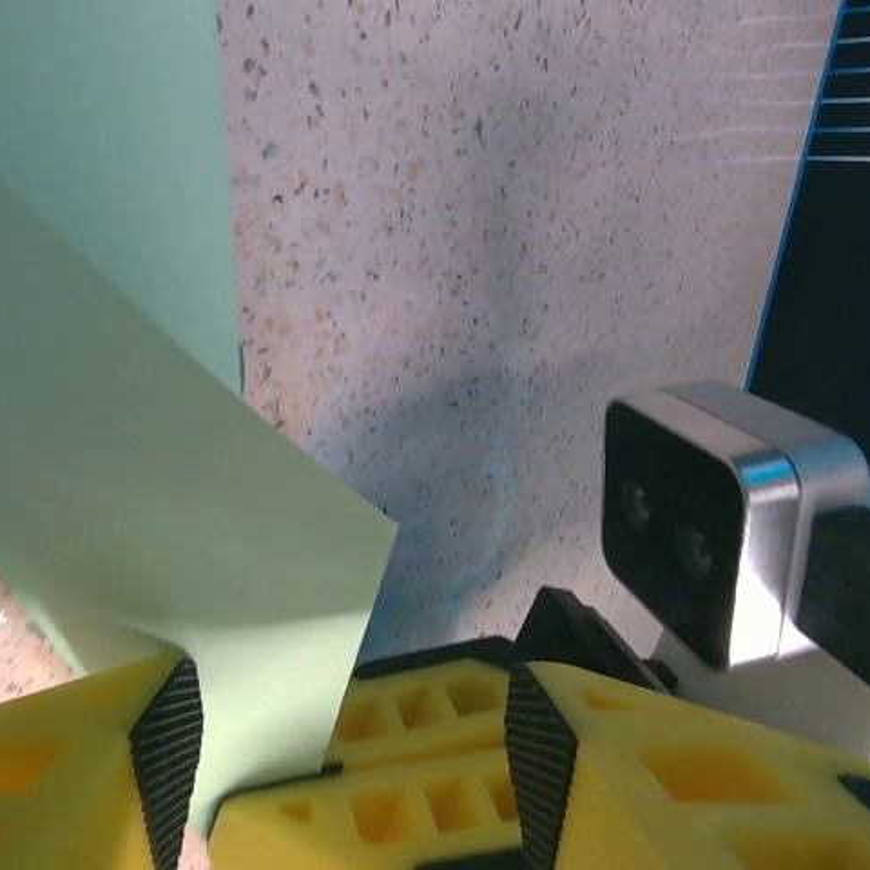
the paper near (129, 493) side relative to gripper (left/right): left
